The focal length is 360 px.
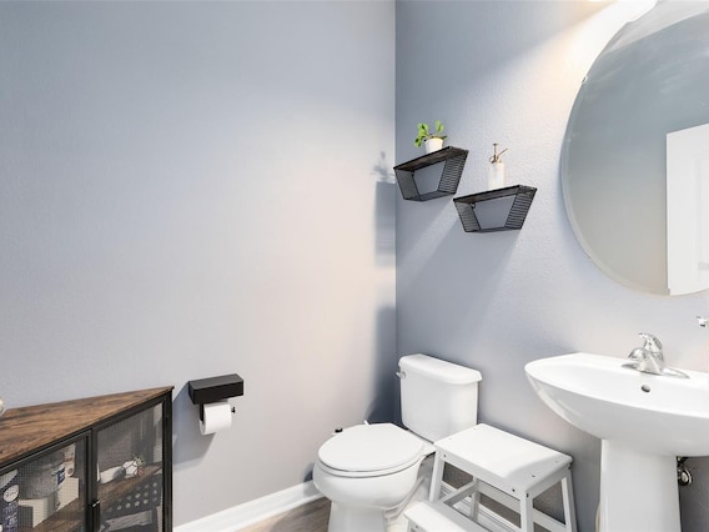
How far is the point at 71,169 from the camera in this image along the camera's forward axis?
1297 mm

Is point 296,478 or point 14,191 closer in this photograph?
point 14,191

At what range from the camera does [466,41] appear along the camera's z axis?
1724 mm

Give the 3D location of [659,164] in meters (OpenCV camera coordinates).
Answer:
(0.95, -0.32, 1.16)

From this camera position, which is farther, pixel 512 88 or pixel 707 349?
pixel 512 88

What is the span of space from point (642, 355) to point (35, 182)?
204 centimetres

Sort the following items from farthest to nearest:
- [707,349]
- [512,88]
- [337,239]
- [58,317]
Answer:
[337,239], [512,88], [58,317], [707,349]

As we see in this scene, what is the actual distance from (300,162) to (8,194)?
1125mm

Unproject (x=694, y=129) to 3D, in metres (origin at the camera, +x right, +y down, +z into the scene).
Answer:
(1.00, -0.40, 1.10)

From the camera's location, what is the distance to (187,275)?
4.98ft

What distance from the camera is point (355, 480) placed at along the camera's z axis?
1.31 m

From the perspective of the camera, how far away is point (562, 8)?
136cm

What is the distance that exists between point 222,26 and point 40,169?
3.16ft

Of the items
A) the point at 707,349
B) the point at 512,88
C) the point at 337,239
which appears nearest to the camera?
the point at 707,349

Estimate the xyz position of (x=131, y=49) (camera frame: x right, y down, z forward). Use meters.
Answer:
(-0.88, -0.86, 1.41)

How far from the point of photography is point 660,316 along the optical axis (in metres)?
1.13

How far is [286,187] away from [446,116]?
2.85ft

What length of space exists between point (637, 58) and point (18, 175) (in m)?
2.10

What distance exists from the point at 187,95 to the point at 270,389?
4.47 ft

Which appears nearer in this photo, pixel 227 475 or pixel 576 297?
pixel 576 297

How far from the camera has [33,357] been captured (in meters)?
1.23

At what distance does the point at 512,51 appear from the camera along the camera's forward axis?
1.53 metres

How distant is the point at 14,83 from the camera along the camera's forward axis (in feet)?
3.93
